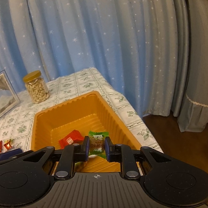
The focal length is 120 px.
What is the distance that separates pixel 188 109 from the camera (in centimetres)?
98.8

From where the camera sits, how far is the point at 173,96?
1.156 meters

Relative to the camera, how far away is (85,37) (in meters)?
0.676

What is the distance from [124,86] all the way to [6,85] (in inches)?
35.24

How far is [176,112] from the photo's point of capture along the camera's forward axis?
1.205m

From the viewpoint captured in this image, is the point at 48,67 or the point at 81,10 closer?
the point at 81,10

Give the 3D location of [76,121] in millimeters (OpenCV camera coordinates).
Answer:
(-87, 55, 370)

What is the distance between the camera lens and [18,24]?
47.3 centimetres

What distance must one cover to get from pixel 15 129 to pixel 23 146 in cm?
12.6

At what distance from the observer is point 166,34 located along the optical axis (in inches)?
32.14

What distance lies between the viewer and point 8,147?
0.283 meters

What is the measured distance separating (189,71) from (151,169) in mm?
1179

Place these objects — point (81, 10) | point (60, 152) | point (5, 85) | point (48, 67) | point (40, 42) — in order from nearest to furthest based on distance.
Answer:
point (60, 152), point (5, 85), point (81, 10), point (40, 42), point (48, 67)

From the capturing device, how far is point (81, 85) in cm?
56.8

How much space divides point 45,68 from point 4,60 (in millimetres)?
343

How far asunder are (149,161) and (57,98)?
1.658 ft

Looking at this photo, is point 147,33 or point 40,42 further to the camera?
point 147,33

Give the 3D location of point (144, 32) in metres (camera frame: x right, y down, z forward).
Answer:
(0.331, -0.572, 0.795)

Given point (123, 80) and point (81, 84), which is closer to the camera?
point (81, 84)

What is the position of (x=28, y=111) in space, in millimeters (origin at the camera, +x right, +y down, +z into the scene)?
(-338, 32, 462)

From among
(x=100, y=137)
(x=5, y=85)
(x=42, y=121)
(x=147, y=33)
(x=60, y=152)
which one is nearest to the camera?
(x=60, y=152)

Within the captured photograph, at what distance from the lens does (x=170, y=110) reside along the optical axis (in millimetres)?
1338

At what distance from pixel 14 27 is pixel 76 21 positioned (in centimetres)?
40.3
